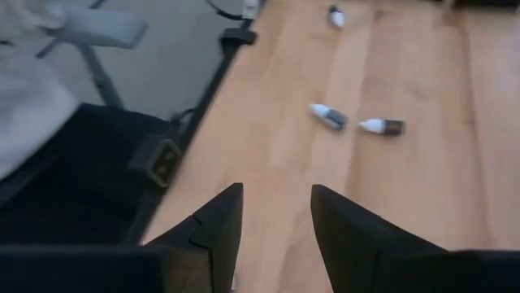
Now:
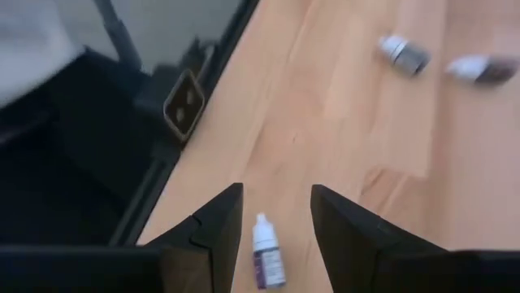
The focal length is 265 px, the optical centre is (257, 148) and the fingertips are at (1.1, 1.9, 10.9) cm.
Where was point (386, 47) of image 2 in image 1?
[316, 112]
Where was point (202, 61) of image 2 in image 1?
[179, 126]
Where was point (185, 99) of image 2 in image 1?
[165, 157]
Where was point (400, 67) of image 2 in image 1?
[327, 125]
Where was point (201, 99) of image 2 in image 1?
[177, 156]
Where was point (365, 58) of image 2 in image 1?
[302, 118]
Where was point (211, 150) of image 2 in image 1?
[186, 193]
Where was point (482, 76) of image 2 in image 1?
[385, 132]
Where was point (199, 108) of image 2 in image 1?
[176, 162]
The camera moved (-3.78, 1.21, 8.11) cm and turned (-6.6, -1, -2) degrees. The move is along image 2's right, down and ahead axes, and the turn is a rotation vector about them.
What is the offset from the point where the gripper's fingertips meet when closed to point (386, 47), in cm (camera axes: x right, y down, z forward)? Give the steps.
In image 1: (316, 112)
Lens distortion: small
Corrected for the turn = (316, 112) rotated by (6.6, 1, 2) degrees = (324, 82)
Disparity in x = 324 - 386 = -62 px
Pixels from centre = 324 - 257 = 67 px
Depth = (focal length * move right - pixels from centre * move ahead) / disparity = (265 * (-3.78) - 67 * 8.11) / (-62) = (-1001.7 - 543.37) / (-62) = -1545.07 / (-62) = 24.9 cm
Right of the camera = (x - centre x) * depth / focal length = (386 - 257) * 24.9 / 265 = 12.1 cm
Down from the camera = (y - centre y) * depth / focal length = (47 - 148) * 24.9 / 265 = -9.5 cm
From the fingertips = (right, down, depth) - fingertips = (12.1, -9.5, 24.9) - (1.1, 1.9, 10.9) = (11.0, -11.4, 14.0) cm
Between the fingers? no
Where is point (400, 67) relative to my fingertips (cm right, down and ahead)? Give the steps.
In image 1: (327, 125)
Lens distortion: small
Corrected for the turn = (327, 125) rotated by (6.6, 1, 2) degrees = (334, 96)
Disparity in x = 334 - 400 = -66 px
Pixels from centre = 334 - 257 = 77 px
Depth = (focal length * move right - pixels from centre * move ahead) / disparity = (265 * (-3.78) - 77 * 8.11) / (-66) = (-1001.7 - 624.47) / (-66) = -1626.17 / (-66) = 24.6 cm
Right of the camera ≈ 13.5 cm
Down from the camera ≈ -7.6 cm
From the fingertips = (right, down, depth) - fingertips = (13.5, -7.6, 24.6) - (1.1, 1.9, 10.9) = (12.4, -9.5, 13.7) cm
Between the fingers? no
